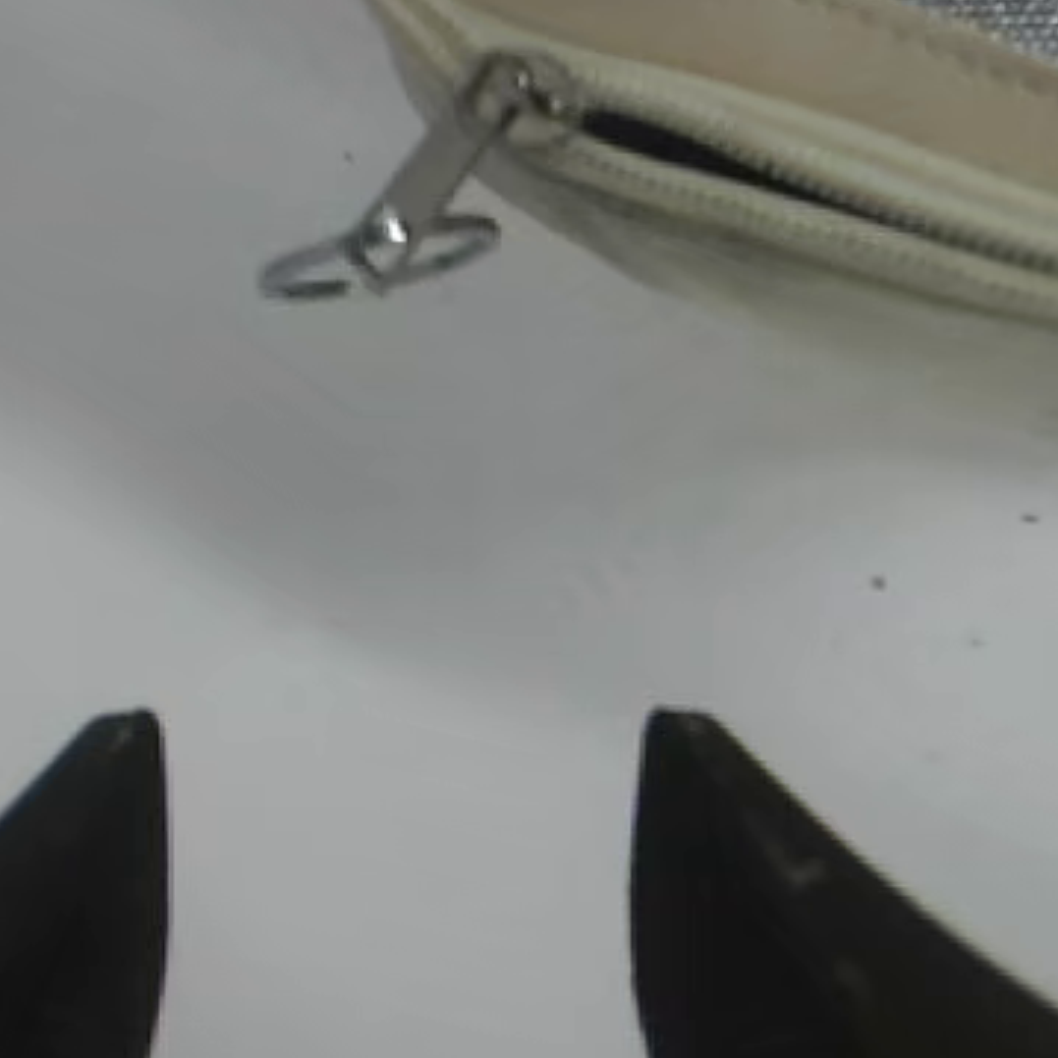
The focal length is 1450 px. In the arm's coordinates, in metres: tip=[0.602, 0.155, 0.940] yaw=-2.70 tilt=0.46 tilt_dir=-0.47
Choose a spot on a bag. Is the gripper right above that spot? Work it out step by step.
Bag: at (944, 36)
Going straight down, the gripper lands at: (634, 607)
Offset right in the image ≈ 0.044 m
Offset up in the image ≈ 0.071 m
Image right, in the arm's axes = (cos(yaw), sin(yaw)) = (cos(-2.70), sin(-2.70)) = (-0.904, -0.427)
Image up, in the arm's axes = (-sin(yaw), cos(yaw)) = (0.427, -0.904)
Move = offset right * image right + offset up * image up = 0.044 * (-0.904, -0.427) + 0.071 * (0.427, -0.904) = (-0.009, -0.083) m
Target = tip + move = (0.602, 0.155) + (-0.009, -0.083) = (0.593, 0.072) m
Length of the move = sqrt((-0.009)^2 + (-0.083)^2) = 0.083 m
Lined up (within 0.02 m)? 0.083 >= 0.02, so no
